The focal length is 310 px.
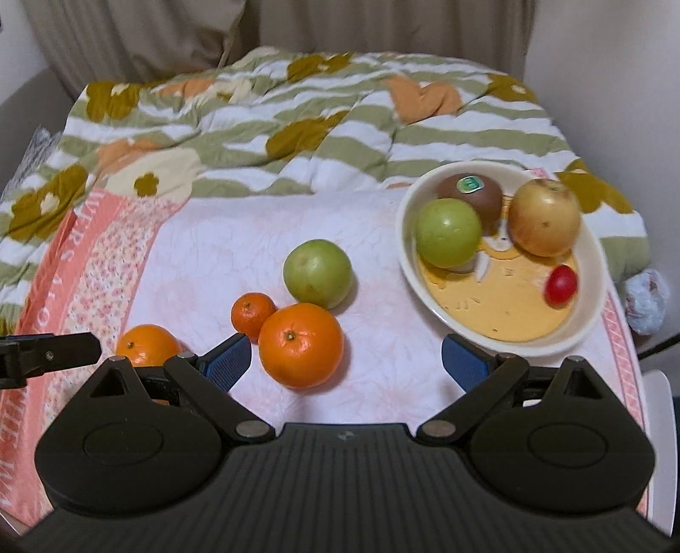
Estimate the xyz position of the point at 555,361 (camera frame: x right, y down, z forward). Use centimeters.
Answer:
(17.1, 8.0, 20.7)

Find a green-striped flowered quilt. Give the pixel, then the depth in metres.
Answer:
(298,128), 0.680 metres

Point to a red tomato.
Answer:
(561,285)

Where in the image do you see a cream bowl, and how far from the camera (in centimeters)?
[593,251], 22.9 centimeters

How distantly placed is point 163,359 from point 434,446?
0.208m

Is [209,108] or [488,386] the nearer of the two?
[488,386]

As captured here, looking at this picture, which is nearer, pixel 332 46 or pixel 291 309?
pixel 291 309

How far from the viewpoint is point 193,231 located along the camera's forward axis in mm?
311

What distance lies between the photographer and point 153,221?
336 mm

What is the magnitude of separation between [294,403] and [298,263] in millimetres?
102

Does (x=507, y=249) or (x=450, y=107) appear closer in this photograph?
(x=507, y=249)

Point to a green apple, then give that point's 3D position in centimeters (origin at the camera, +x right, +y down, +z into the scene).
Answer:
(318,274), at (-1.8, 0.9, 22.4)

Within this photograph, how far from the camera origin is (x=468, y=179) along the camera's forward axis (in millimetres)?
260

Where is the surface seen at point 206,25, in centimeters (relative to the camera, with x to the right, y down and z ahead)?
(-51.8, -89.1, 86.7)

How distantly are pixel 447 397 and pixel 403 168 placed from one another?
0.519 meters

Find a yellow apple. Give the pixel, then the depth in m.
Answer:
(545, 217), 0.222 m

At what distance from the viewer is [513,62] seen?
982 mm

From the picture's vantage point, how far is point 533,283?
24.3 centimetres

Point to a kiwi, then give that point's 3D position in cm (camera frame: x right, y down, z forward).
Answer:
(471,194), at (10.9, -5.8, 25.3)

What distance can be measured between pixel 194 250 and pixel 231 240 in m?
0.042

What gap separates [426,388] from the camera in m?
0.210

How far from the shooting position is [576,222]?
219 mm

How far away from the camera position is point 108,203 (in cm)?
36.6
